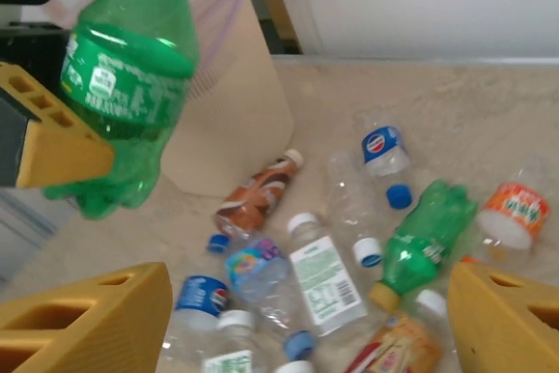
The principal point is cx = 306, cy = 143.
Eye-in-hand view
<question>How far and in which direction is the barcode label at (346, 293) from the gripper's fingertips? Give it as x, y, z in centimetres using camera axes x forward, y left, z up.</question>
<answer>(30.4, -4.1, -12.3)</answer>
